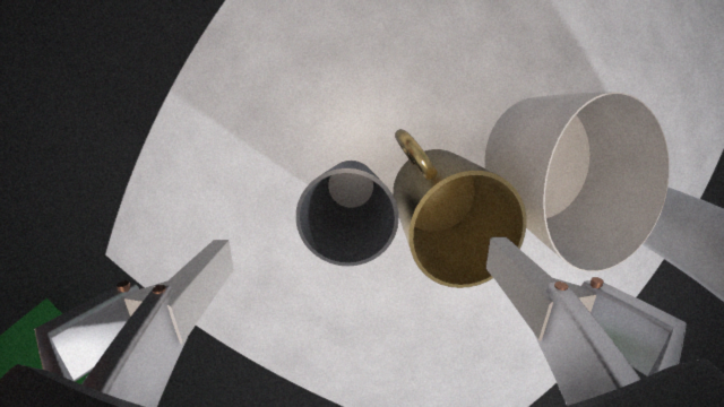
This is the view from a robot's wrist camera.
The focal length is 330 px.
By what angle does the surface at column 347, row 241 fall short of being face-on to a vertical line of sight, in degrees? 84
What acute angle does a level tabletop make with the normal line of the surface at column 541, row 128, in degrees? 1
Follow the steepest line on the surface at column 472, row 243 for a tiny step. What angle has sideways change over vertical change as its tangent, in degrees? 0
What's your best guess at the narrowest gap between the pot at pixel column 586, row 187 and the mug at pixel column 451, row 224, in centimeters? 0.9
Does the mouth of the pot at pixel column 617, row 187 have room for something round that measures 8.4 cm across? Yep
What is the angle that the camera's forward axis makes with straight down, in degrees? 16
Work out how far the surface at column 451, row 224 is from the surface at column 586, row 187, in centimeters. 16.8
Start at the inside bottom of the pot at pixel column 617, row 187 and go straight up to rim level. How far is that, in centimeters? 11.9
